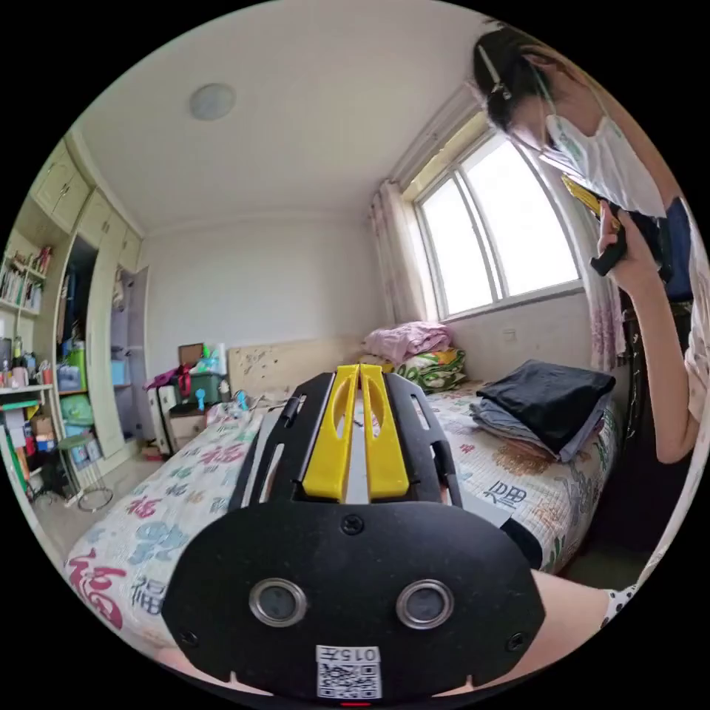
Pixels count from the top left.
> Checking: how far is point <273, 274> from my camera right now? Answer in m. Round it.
2.85 meters
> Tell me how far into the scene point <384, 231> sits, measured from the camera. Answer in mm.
2756 millimeters
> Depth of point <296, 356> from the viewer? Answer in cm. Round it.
289 centimeters
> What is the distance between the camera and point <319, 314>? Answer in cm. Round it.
306 centimeters
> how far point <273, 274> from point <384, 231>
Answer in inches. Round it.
71 inches
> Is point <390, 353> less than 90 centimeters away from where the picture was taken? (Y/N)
N
